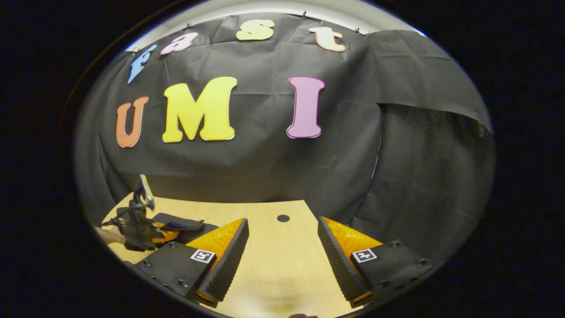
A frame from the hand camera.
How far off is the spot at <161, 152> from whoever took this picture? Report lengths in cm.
57.4 cm.
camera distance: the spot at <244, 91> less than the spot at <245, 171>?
yes
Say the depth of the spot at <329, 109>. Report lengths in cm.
Its depth is about 67.2 cm.
